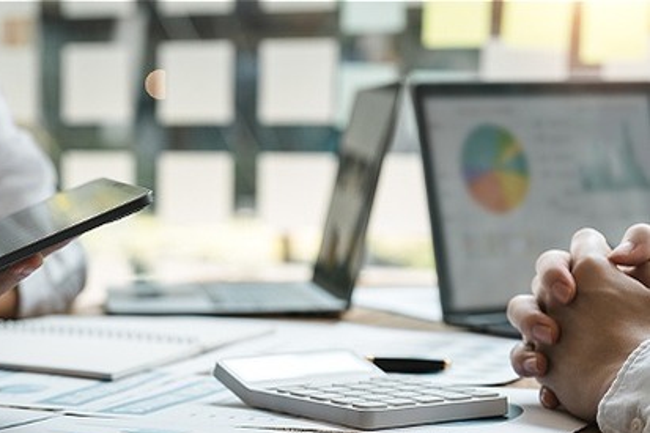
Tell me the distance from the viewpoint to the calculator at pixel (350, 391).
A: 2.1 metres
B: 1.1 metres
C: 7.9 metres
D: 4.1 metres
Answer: B
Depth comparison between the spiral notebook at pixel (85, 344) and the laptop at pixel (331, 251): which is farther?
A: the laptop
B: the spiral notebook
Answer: A
